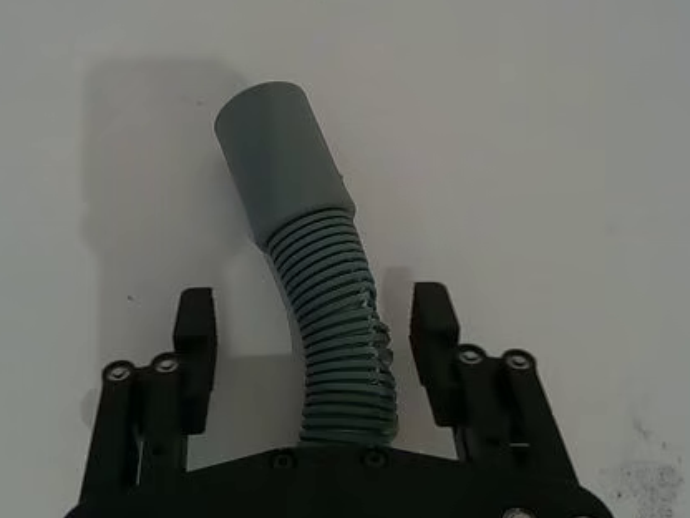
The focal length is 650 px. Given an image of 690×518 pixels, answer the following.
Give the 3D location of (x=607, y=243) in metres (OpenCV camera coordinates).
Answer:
(0.073, -0.005, 0.188)

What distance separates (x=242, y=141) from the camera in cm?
15.7

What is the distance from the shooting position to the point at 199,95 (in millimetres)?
188

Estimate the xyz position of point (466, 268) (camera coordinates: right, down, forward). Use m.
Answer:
(0.033, 0.002, 0.180)

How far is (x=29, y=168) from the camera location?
177 millimetres

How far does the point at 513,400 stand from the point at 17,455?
0.382 ft

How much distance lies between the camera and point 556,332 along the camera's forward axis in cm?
17.8

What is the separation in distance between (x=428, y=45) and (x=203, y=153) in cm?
7.6

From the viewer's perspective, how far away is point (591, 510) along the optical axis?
0.366ft

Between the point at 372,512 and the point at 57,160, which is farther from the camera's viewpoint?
the point at 57,160

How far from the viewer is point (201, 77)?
18.9 cm

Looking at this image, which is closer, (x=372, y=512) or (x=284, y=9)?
(x=372, y=512)

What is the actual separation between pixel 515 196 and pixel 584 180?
0.022 metres

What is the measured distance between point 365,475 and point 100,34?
0.149 metres

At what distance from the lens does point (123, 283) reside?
169mm

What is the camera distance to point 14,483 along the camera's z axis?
151 millimetres

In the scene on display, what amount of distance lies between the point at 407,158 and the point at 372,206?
1.8 centimetres

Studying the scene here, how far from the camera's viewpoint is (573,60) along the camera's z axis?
202 millimetres

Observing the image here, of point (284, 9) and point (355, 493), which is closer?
point (355, 493)

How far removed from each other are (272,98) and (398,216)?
0.157 ft

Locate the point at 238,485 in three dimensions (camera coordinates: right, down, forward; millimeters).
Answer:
(-18, 38, 111)
